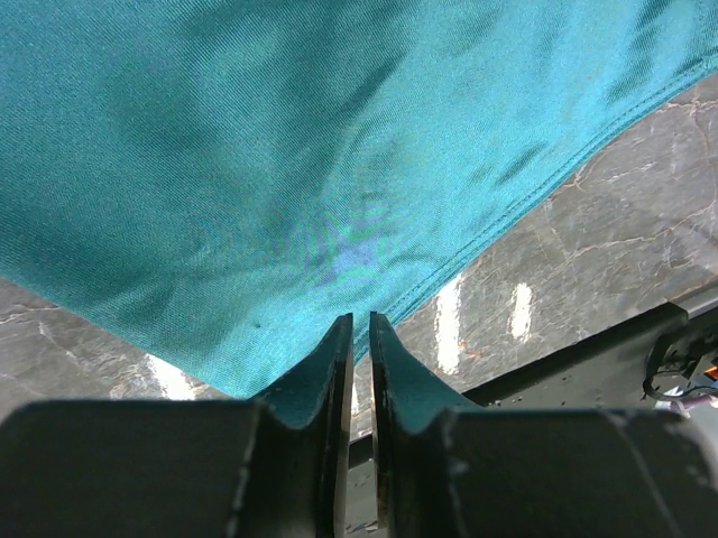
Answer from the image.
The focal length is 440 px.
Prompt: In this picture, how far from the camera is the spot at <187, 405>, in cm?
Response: 3.4 centimetres

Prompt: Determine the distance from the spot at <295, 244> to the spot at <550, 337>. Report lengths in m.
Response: 0.177 metres

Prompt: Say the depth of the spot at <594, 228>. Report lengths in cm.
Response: 22.2 centimetres

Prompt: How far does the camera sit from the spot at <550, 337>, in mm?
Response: 259 millimetres

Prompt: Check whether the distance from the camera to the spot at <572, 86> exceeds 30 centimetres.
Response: No

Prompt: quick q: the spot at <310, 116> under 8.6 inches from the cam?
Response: Yes

